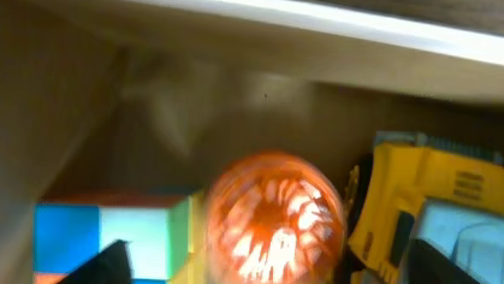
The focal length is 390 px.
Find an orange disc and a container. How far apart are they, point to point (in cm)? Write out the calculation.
Orange disc: pixel (276, 212), depth: about 14.8 cm
Container: pixel (96, 78), depth: about 16.9 cm
Offset across the image: about 9.3 cm
Depth offset = 16.9 - 14.8 = 2.1 cm
Total distance = sqrt(offset across the image^2 + depth offset^2) = sqrt(9.3^2 + 2.1^2) = 9.5 cm
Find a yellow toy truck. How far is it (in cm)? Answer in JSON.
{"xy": [422, 170], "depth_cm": 13.0}
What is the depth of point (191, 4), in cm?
8.6
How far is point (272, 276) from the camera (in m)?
0.144
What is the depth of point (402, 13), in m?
0.178
